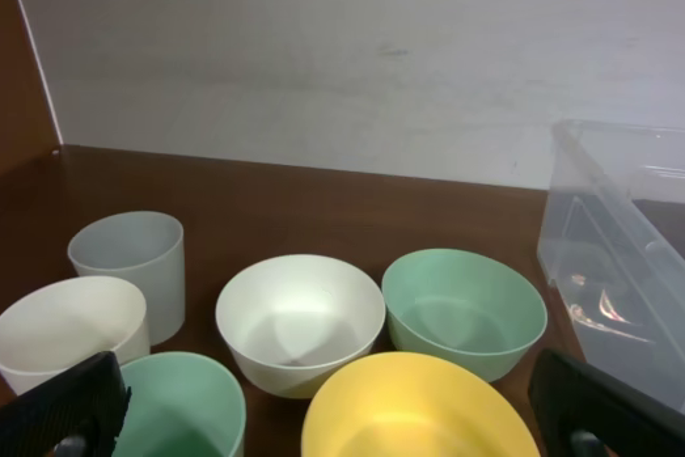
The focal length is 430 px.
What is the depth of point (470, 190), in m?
0.59
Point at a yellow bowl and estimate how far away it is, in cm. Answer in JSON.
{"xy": [402, 405], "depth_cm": 26.6}
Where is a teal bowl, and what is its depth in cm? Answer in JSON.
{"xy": [466, 310], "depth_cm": 36.6}
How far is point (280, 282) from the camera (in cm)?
34.9
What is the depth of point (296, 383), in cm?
26.3
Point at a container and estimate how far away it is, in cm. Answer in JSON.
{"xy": [300, 312], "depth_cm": 35.4}
